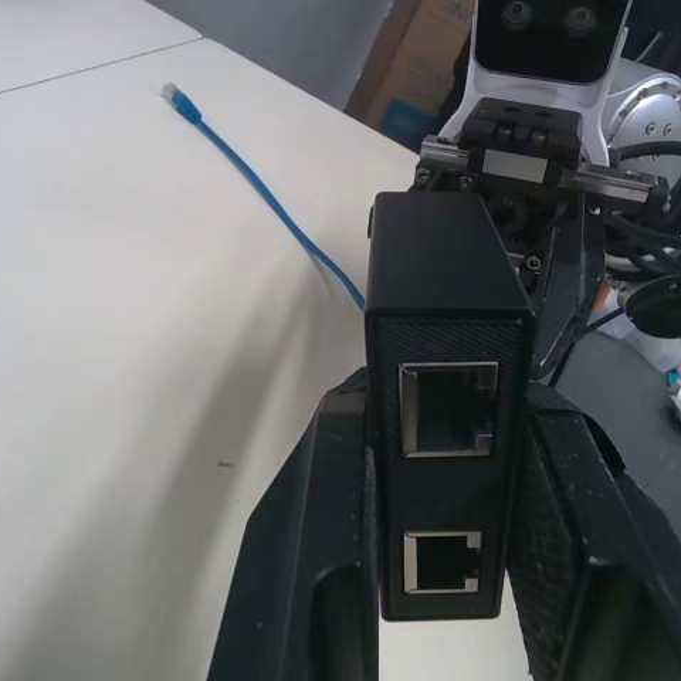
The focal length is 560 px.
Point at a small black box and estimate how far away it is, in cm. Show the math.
Pixel: (449, 312)
Edge pixels: (369, 406), (522, 406)
Apparent size = 522 - 369 = 153 px
Real size ~ 2.0 cm
Distance from the camera = focal length * real size / apparent size = 560 * 2.0 / 153 = 7.3 cm
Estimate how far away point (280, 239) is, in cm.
38.0
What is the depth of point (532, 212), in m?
0.18
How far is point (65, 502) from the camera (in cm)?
19.3
